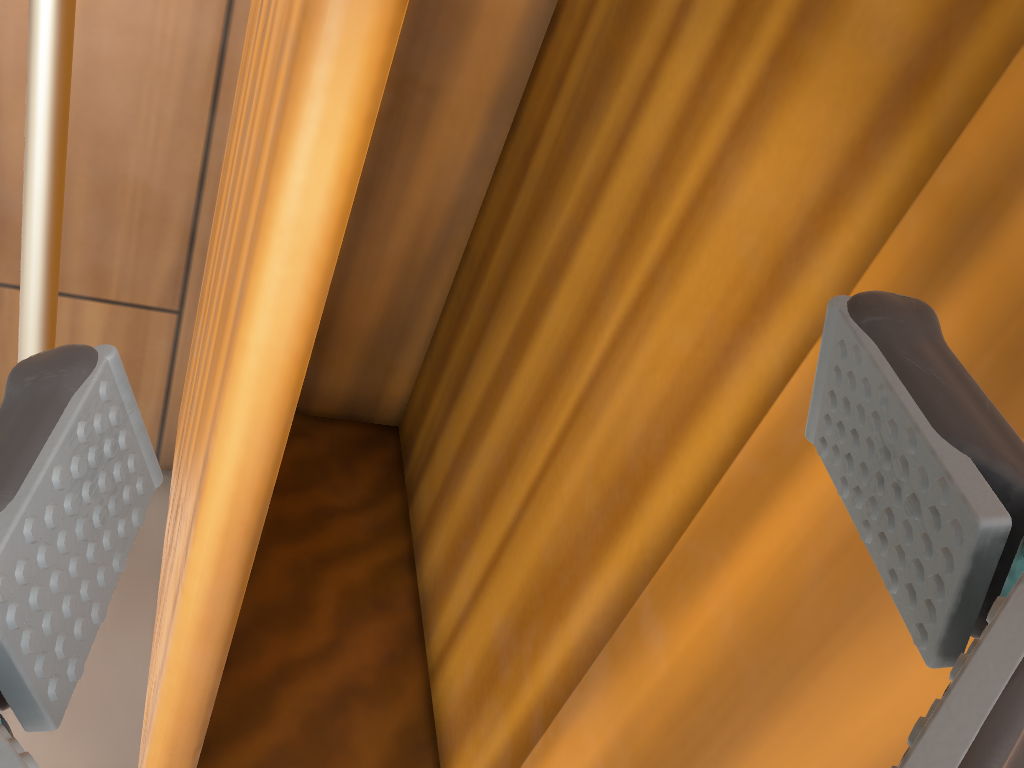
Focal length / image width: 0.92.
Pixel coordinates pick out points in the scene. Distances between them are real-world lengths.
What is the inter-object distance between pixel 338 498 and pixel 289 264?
0.426 metres

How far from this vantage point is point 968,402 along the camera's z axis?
0.109 m

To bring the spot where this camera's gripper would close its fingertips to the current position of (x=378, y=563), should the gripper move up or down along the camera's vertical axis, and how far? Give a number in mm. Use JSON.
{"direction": "down", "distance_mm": 120}

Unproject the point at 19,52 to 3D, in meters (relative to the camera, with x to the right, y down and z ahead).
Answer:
(-0.328, -0.221, 0.631)

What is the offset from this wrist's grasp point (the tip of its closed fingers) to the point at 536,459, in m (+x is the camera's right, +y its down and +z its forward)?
(0.017, 0.037, 0.337)

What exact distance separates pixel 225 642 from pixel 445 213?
33.0 cm

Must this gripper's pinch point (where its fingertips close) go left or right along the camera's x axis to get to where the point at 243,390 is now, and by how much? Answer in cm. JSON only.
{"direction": "left", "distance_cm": 7.7}

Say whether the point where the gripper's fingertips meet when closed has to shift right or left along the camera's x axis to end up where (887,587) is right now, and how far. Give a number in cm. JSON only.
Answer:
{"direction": "right", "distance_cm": 5.1}

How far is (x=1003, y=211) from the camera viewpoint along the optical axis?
0.672 ft

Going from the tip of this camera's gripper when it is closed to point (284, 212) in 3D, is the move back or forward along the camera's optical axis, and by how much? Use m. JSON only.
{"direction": "forward", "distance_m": 0.114}

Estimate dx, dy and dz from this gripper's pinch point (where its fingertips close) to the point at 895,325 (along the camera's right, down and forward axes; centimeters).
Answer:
(5.3, -0.8, -1.6)

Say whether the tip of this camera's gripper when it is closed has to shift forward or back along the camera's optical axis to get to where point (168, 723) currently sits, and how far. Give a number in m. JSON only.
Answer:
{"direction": "forward", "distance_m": 0.272}

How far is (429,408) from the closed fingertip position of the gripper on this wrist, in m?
0.534

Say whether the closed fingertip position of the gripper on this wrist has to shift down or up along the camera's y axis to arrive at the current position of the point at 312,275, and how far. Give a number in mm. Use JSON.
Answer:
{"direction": "up", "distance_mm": 31}

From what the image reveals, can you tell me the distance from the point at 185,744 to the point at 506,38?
407 millimetres

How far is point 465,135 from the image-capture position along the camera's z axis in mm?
584

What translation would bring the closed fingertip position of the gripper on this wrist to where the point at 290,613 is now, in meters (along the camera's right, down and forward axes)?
(-0.132, 0.141, 0.448)

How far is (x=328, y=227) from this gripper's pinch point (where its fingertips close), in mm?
135

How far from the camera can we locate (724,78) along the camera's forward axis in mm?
355

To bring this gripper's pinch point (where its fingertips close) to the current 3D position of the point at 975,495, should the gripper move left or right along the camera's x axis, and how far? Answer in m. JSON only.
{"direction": "right", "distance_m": 0.052}
